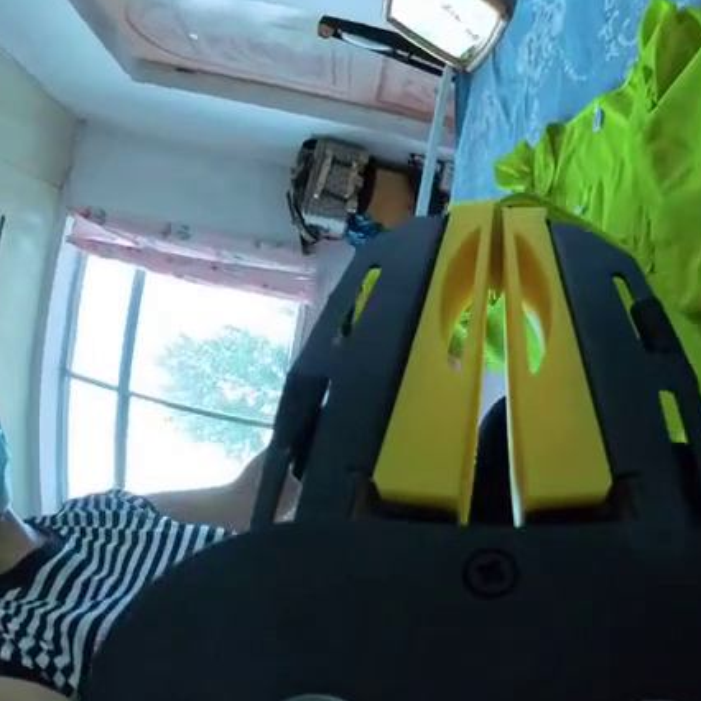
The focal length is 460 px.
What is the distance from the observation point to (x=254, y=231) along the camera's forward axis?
3.610m

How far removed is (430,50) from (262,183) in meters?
2.472

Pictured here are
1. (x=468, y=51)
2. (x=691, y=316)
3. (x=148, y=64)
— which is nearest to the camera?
(x=691, y=316)

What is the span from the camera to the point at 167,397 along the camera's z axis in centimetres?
417.6

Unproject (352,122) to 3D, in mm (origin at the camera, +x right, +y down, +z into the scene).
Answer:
(-37, -1291, 2478)

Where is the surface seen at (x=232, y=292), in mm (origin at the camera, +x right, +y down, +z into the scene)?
(-993, -448, 3911)

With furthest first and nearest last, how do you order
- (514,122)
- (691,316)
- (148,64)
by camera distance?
(148,64) → (514,122) → (691,316)

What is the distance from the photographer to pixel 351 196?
2.767 m

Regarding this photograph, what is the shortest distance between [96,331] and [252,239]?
72.73 inches

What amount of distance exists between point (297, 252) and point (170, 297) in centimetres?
129.0

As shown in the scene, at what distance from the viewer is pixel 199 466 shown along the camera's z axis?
4.248 m

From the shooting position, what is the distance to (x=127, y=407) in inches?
166.64

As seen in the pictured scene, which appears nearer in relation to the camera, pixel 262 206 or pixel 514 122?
pixel 514 122

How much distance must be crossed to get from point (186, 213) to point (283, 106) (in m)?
1.513

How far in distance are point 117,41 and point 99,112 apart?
1.410 m

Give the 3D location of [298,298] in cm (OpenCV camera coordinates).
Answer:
(-40.3, -38.3, 360.9)

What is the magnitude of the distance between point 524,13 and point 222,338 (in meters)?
3.573

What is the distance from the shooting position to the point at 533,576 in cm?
5.0

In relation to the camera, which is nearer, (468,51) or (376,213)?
(468,51)

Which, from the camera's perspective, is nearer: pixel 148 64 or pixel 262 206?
pixel 148 64

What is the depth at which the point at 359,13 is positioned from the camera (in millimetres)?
1349

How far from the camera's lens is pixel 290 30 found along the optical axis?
1709mm

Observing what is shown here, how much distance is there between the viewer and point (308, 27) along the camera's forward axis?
1.645 meters
